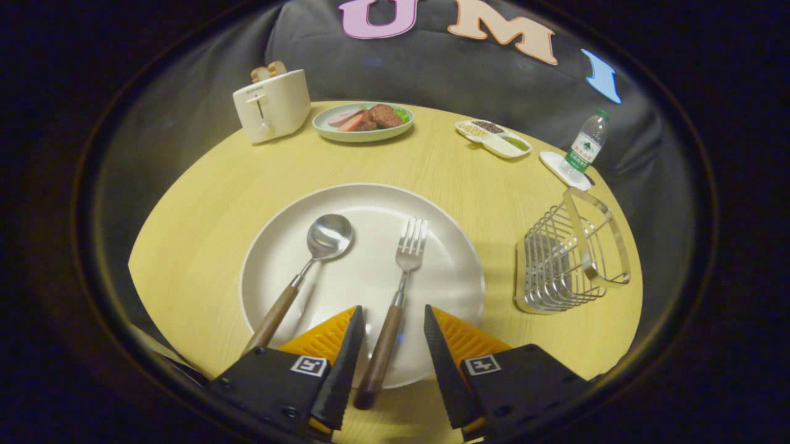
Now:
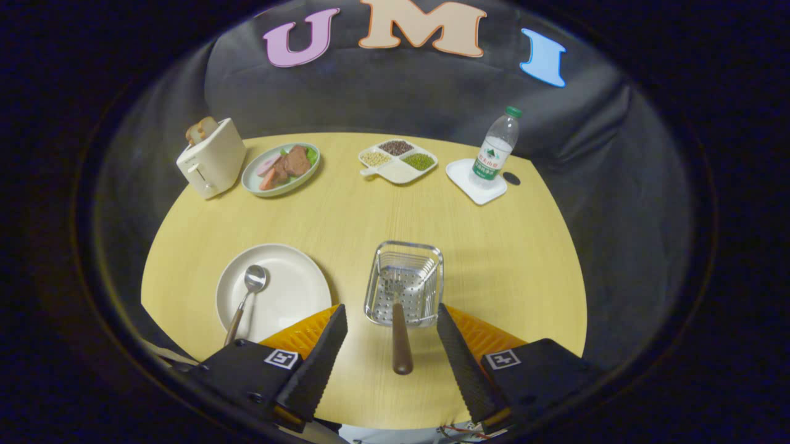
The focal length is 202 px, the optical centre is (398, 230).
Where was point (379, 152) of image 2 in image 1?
[475, 126]
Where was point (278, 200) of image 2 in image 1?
[362, 148]
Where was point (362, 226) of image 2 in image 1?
[481, 189]
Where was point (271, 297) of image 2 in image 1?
[357, 265]
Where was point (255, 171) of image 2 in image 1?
[328, 120]
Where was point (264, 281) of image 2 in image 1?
[346, 242]
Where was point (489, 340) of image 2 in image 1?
on the gripper
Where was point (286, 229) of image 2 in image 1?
[379, 178]
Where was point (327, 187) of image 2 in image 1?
[426, 146]
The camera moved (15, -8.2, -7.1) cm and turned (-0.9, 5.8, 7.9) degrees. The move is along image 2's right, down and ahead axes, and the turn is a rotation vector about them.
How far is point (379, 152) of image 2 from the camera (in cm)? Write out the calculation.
Match in image 1: (475, 126)
Lens distortion: too large to triangulate
Depth by eye ≈ 47.6 cm
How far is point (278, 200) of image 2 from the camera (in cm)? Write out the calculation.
Match in image 1: (362, 148)
Lens distortion: too large to triangulate
Depth by eye ≈ 39.0 cm
